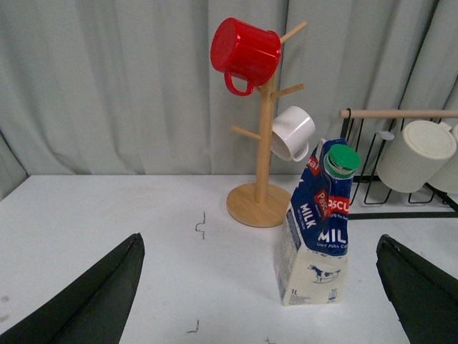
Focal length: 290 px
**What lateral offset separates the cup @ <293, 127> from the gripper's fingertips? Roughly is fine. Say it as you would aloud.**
right ninety-seven millimetres

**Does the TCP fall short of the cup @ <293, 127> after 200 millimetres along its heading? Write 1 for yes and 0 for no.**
1

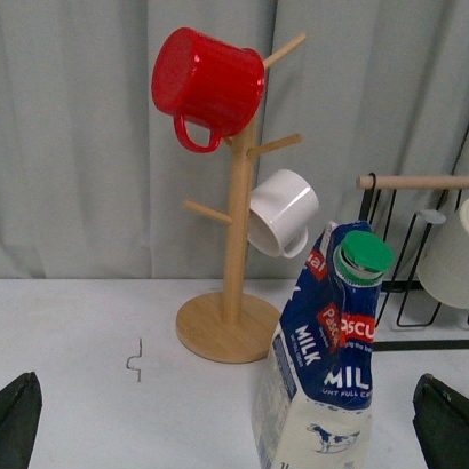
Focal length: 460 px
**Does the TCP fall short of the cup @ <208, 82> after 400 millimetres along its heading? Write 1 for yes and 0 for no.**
0

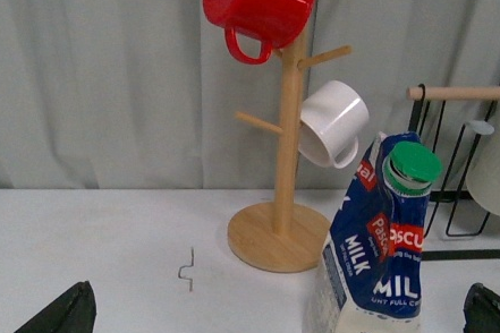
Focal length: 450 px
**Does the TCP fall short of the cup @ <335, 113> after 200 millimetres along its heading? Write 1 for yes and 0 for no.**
1

